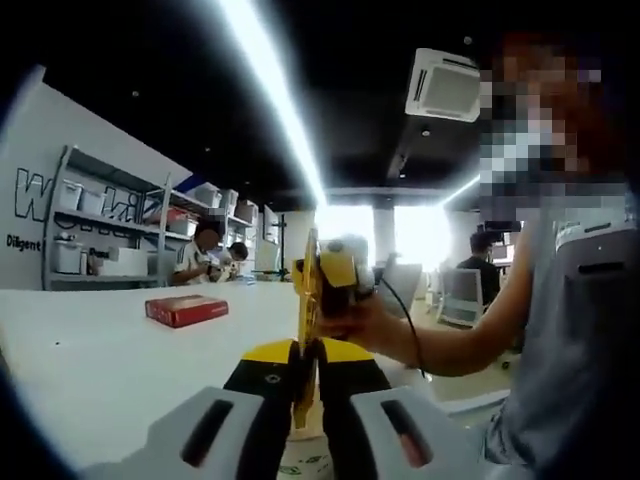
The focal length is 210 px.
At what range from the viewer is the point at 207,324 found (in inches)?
20.10

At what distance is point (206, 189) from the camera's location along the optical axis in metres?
3.345

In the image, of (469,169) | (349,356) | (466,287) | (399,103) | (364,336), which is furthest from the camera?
(469,169)

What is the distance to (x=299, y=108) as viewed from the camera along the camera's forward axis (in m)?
2.303

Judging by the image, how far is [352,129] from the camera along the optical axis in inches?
106.89

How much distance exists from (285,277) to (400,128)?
8.495ft

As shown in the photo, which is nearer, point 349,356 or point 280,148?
point 349,356

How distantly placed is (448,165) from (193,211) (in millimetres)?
4688

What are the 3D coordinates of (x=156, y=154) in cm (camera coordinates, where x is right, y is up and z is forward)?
(-251.9, 140.0, 241.8)

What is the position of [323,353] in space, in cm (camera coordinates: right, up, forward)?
(0.4, -5.4, 9.5)

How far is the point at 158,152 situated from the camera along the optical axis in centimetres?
248.3

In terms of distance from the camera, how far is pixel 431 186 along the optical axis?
167.25 inches

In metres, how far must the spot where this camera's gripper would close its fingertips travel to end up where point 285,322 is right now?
0.523

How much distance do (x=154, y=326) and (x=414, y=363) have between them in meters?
0.591

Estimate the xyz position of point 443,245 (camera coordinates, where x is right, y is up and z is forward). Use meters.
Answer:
(3.042, -0.056, 4.402)

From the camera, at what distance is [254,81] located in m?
1.757

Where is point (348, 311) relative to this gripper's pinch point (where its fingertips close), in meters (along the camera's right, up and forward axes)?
(0.044, -0.036, 0.133)

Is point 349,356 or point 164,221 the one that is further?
point 164,221

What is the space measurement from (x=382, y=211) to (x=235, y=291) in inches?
174.68

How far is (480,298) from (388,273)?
0.872m

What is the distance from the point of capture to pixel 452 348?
0.247m

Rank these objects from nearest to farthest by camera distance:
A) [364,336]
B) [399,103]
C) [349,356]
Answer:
1. [349,356]
2. [364,336]
3. [399,103]

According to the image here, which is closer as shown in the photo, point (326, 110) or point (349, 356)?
point (349, 356)

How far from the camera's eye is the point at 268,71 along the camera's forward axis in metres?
1.486

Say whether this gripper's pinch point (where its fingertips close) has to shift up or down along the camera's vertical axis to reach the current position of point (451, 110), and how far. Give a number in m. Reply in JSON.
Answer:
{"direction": "up", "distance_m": 1.515}

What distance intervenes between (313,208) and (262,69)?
3.960 m

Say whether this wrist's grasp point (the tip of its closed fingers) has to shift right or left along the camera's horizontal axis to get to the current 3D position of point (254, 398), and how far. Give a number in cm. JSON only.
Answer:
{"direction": "left", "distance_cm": 1.8}
